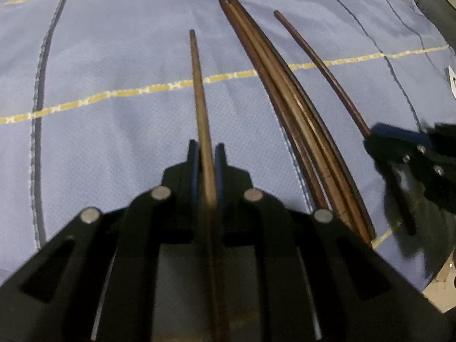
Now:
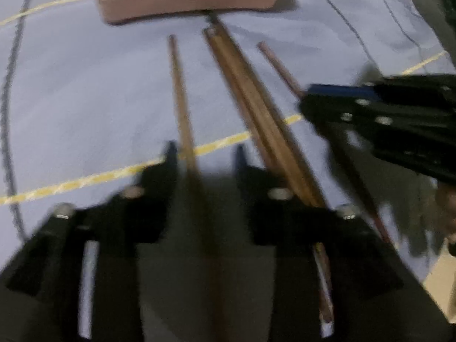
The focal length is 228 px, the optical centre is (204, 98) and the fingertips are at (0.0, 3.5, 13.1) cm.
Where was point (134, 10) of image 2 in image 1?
out of view
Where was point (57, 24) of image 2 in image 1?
out of view
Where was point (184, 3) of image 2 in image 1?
out of view
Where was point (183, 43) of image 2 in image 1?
[203, 8]
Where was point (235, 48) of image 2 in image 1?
[246, 13]
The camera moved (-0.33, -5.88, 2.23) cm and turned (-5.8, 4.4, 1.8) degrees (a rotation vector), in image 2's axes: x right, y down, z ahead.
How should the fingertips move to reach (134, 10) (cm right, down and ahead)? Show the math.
In image 1: out of view, so can't triangulate
Depth ≈ 15.3 cm
Right of the camera ≈ -5.2 cm
Down from the camera ≈ -6.5 cm
From the fingertips = (right, down, depth) - fingertips = (-5.2, -6.5, 15.3) - (0.0, 3.5, 13.1) = (-5.2, -10.0, 2.2) cm
If I closed now, would that point be between the fingertips? no
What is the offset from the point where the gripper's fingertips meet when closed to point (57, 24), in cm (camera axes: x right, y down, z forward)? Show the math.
In image 1: out of view, so can't triangulate
Depth ≈ 14.9 cm
Right of the camera ≈ -11.9 cm
Down from the camera ≈ -6.0 cm
From the fingertips = (right, down, depth) - fingertips = (-11.9, -6.0, 14.9) - (0.0, 3.5, 13.1) = (-11.9, -9.5, 1.8) cm
If I closed now, would that point be between the fingertips? no
